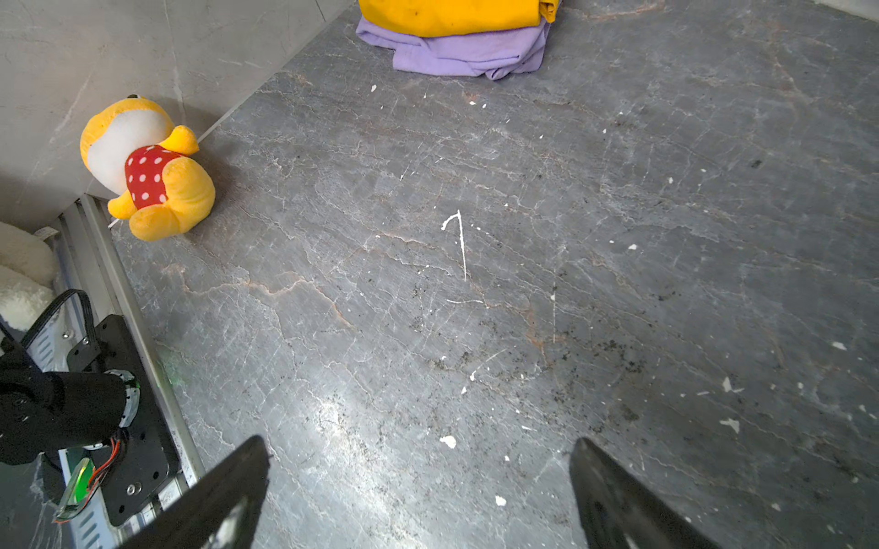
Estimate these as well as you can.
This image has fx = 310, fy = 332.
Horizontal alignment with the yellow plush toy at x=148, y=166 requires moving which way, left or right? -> left
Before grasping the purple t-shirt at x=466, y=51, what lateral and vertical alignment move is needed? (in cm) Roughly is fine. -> 4 right and 14 up
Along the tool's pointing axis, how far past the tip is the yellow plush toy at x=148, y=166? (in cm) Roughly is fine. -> 29
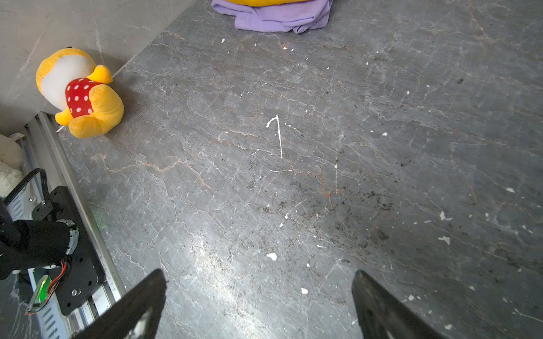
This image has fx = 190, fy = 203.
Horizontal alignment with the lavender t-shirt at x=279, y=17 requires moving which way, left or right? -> right
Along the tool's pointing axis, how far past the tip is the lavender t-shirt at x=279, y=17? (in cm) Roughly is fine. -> 34
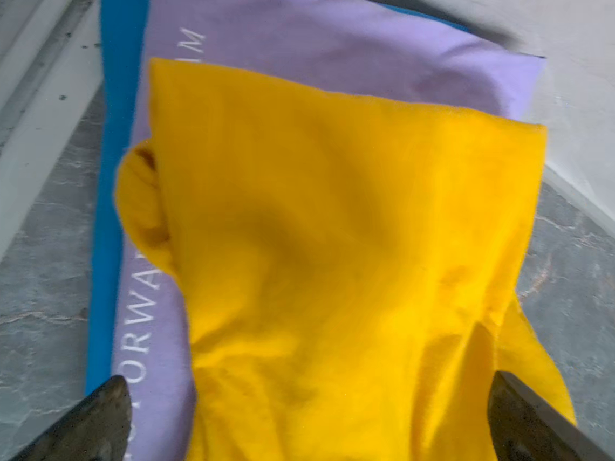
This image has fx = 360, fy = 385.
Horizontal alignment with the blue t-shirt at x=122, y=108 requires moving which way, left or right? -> left
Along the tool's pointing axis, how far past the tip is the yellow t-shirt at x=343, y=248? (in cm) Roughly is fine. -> 4
